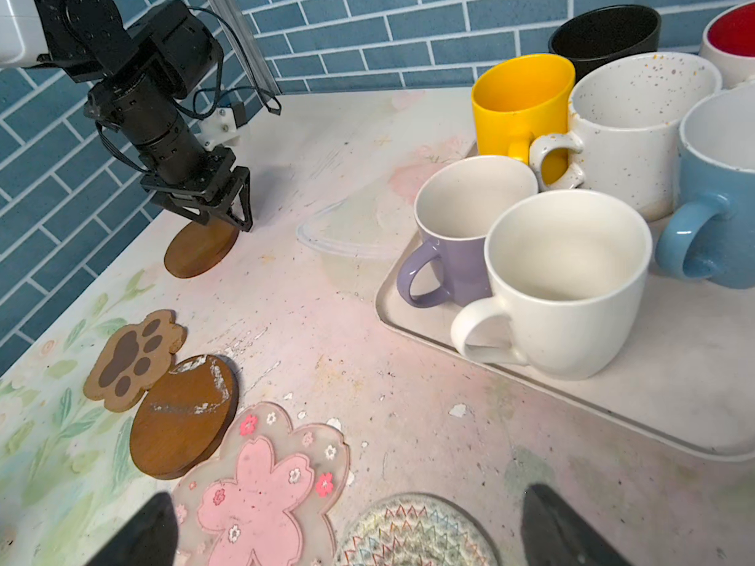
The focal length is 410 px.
What two moves in the plane normal to the approach direction would put the TCP in line with the yellow cup seen at (x=521, y=91)? Answer: 16.5cm right; 5.4cm up.
Right or left: which way to slide the gripper toward the tray seen at (x=697, y=383)? Answer: Right.
Looking at this frame, how far are the fingertips from the lavender mug seen at (x=463, y=199)? Answer: 29.2cm.
Question for the scene: gripper goes 20cm ahead in its facing direction — is the tray seen at (x=697, y=383) still beyond it? True or false? Answer: False.
